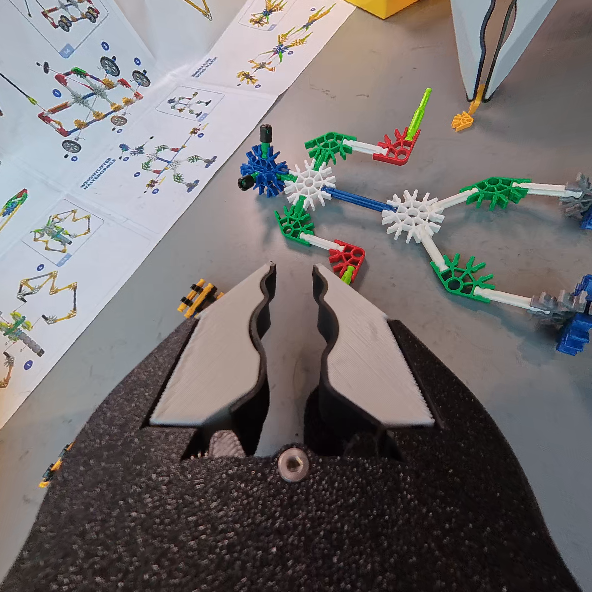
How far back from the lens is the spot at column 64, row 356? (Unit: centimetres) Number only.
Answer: 19.6
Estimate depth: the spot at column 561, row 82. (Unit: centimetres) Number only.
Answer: 20.9
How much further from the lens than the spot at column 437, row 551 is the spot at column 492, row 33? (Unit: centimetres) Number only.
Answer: 20.5
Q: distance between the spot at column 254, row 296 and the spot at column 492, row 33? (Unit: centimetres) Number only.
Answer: 34.5
